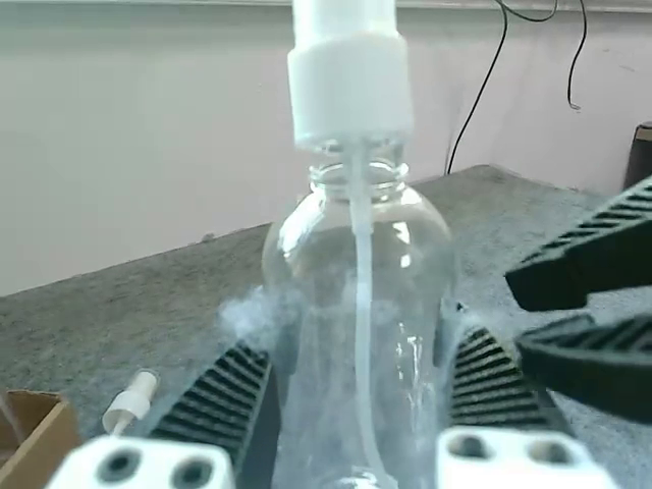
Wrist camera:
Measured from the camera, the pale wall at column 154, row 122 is 421 mm away.
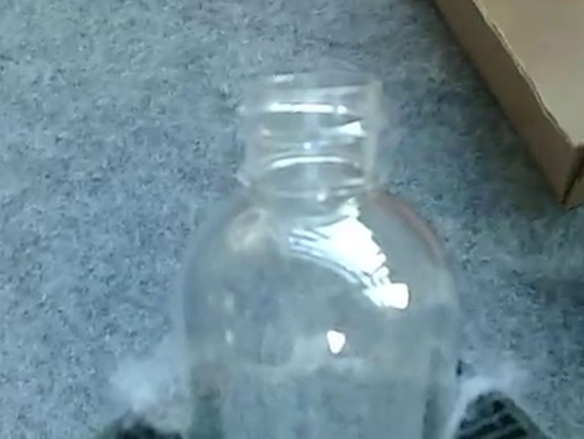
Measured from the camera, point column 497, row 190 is 251 mm away.
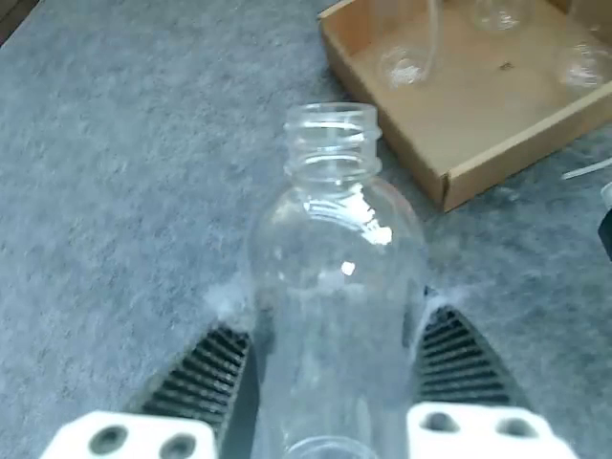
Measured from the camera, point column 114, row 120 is 322 mm away.
